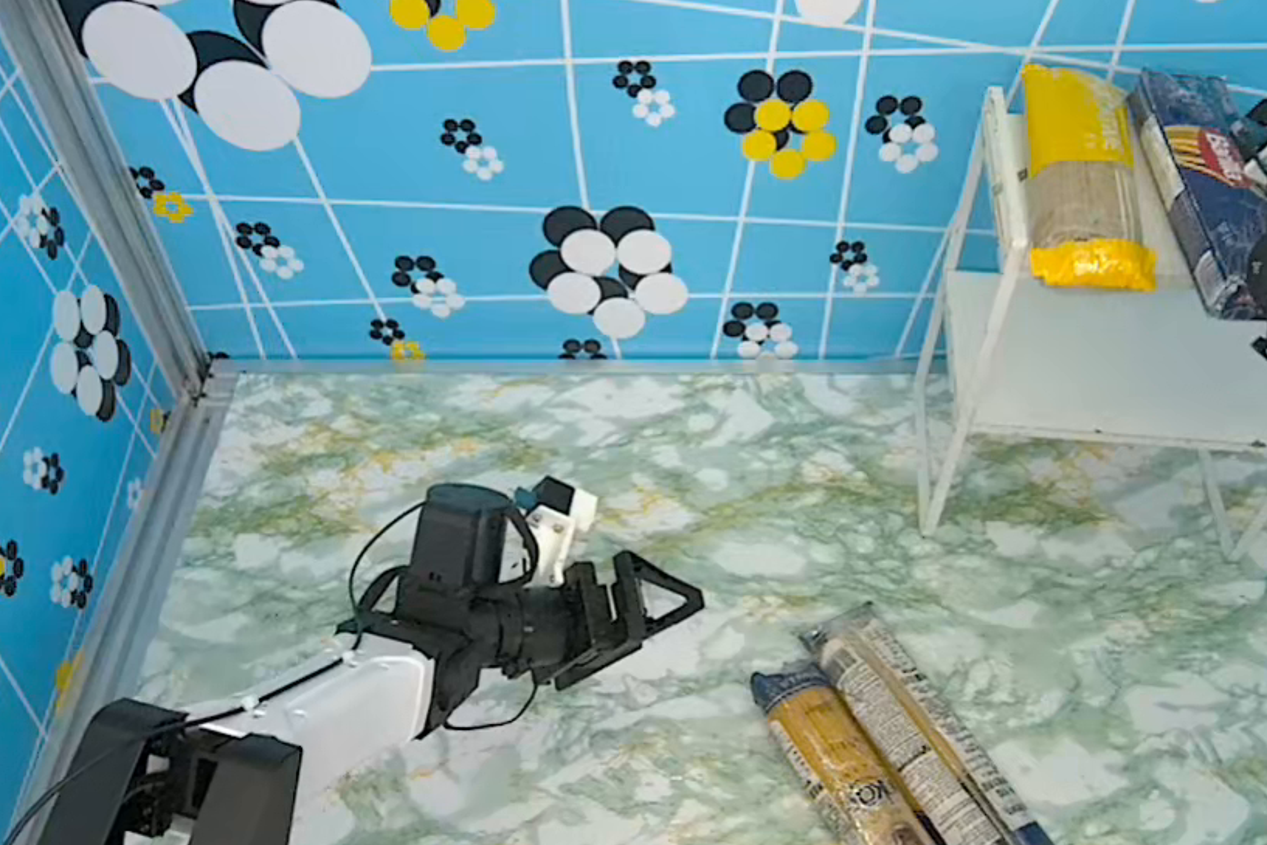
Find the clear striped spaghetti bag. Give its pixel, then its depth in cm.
(987, 827), 87.4 cm
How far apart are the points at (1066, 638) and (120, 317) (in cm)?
95.5
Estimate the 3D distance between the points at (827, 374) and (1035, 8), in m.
0.413
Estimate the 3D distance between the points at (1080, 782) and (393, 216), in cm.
81.3
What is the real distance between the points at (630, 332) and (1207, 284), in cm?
61.1
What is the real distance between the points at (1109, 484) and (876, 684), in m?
0.357
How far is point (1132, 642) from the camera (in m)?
1.014
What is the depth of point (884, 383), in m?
1.218
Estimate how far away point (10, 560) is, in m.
0.953
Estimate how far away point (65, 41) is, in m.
0.966
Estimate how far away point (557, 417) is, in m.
1.188
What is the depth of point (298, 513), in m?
1.111
